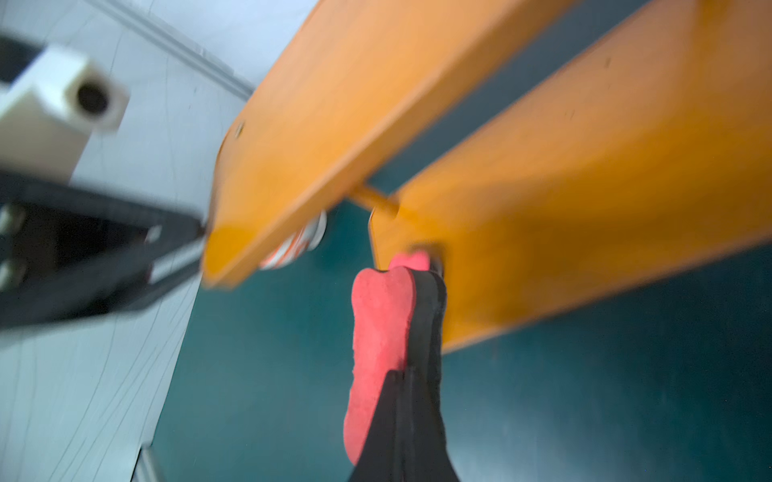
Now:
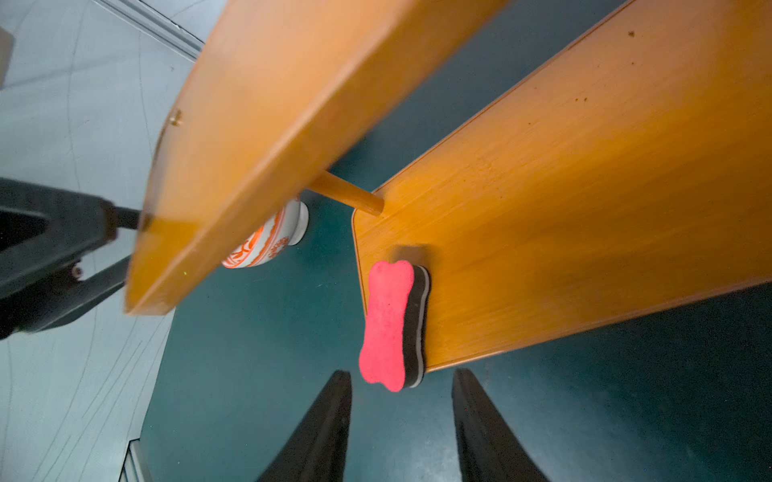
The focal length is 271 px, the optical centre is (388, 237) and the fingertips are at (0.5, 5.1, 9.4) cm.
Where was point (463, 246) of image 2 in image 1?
[470, 241]
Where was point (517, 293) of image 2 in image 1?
[517, 277]
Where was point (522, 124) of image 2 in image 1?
[519, 136]
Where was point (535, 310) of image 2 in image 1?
[533, 290]
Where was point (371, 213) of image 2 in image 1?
[387, 215]
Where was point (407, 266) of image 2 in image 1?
[423, 260]
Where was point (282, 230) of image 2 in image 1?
[304, 235]
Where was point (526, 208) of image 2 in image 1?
[524, 206]
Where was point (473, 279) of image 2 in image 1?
[480, 268]
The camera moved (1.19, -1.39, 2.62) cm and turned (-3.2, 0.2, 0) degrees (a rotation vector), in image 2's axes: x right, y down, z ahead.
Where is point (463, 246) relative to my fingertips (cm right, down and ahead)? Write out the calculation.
Same point in image 1: (470, 241)
Lens distortion: small
Without the rotation = (470, 241) rotated by (3.2, -0.2, 0) degrees = (469, 226)
Parallax in y = 226 - 246 = -20 px
Pixels from centre = 226 - 237 = -11 px
Depth = (focal length * move down - pixels from centre * move ahead) / parallax = (271 * (-1.39) - (-11) * 2.62) / (-20) = (-376.69 - (-28.82)) / (-20) = -347.87 / (-20) = 17.4 cm
Right of the camera = (x - centre x) * depth / focal length = (463 - 388) * 17.4 / 271 = 4.8 cm
Down from the camera = (y - centre y) * depth / focal length = (246 - 237) * 17.4 / 271 = 0.6 cm
Offset = (right, down, depth) - fingertips = (4.8, 0.6, 17.4) - (0.5, 5.1, 9.4) = (4.3, -4.5, 8.0) cm
Would the fingertips close on that exact spot? no
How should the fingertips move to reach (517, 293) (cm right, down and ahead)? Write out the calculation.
Same point in image 1: (517, 277)
Lens distortion: small
Without the rotation = (517, 277) rotated by (3.2, -0.2, 0) degrees = (515, 262)
Parallax in y = 262 - 293 = -31 px
Pixels from centre = 262 - 237 = 25 px
Depth = (focal length * move down - pixels from centre * move ahead) / parallax = (271 * (-1.39) - 25 * 2.62) / (-31) = (-376.69 - 65.5) / (-31) = -442.19 / (-31) = 14.3 cm
Right of the camera: about 6.8 cm
Down from the camera: about 2.8 cm
Offset = (right, down, depth) - fingertips = (6.8, 2.8, 14.3) - (0.5, 5.1, 9.4) = (6.3, -2.3, 4.9) cm
Would the fingertips close on that exact spot? no
